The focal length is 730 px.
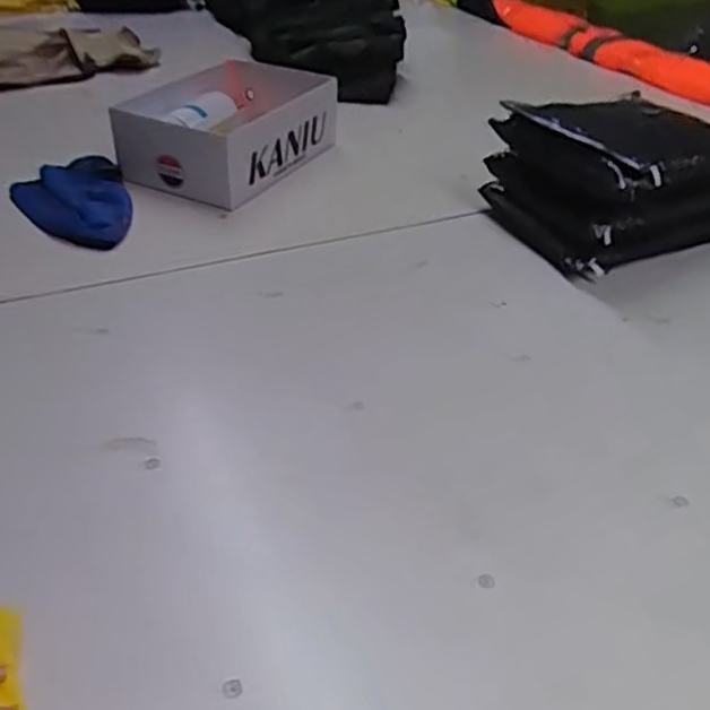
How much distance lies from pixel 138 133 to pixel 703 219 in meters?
0.860

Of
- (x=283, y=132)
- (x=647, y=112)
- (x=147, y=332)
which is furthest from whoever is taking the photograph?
(x=283, y=132)

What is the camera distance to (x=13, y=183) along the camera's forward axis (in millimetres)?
1116

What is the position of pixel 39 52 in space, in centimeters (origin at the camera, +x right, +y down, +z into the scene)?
(-61.5, -58.9, 141.8)

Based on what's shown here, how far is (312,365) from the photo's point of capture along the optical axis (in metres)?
0.857

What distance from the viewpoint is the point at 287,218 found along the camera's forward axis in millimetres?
1117

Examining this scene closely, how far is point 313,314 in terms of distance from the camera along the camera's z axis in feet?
3.077

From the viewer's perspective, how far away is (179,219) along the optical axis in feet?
3.613

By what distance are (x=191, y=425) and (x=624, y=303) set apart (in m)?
0.614

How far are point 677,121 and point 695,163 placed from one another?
0.308 feet

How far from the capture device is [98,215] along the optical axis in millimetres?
1041

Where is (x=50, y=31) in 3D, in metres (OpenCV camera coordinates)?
(-0.595, -0.632, 1.422)

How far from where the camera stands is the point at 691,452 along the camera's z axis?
0.756 m

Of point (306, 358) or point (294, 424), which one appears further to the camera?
point (306, 358)

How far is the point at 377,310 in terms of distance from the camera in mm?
938

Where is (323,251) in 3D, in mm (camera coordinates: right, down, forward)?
(-45, -151, 1062)

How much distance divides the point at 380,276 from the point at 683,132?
52.7cm

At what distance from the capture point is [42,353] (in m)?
0.826

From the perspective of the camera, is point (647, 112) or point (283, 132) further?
point (283, 132)

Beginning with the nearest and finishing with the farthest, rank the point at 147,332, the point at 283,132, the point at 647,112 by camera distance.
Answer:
the point at 147,332 → the point at 647,112 → the point at 283,132

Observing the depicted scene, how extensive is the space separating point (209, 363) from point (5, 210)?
492 millimetres

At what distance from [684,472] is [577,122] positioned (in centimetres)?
60.0

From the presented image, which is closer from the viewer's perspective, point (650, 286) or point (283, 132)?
point (650, 286)
